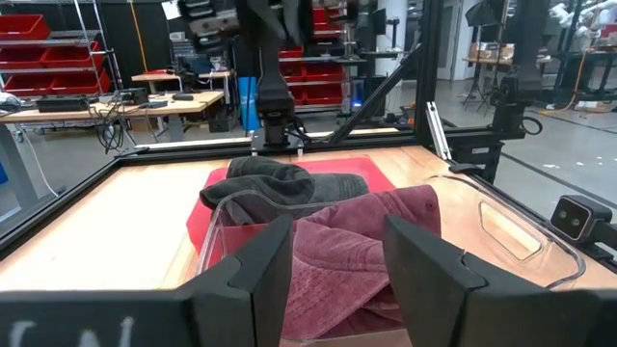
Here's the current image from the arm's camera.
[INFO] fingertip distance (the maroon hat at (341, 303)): 0.115 m
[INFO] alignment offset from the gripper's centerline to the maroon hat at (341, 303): 0.010 m to the right, 0.093 m down
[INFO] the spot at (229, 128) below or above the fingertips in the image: above
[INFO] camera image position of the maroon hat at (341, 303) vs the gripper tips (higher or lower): lower
